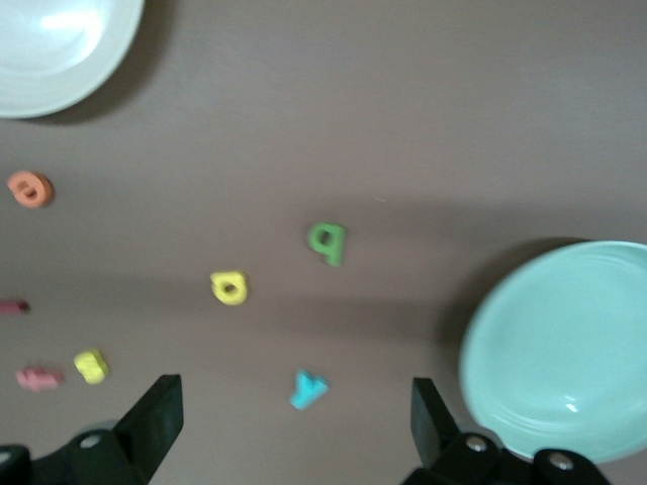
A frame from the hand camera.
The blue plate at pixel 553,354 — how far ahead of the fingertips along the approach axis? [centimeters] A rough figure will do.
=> 16 centimeters
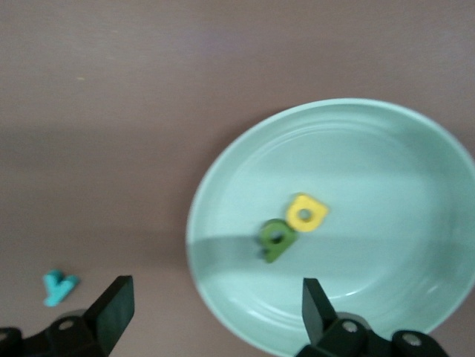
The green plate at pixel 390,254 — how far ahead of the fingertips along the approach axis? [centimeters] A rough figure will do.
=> 5 centimeters
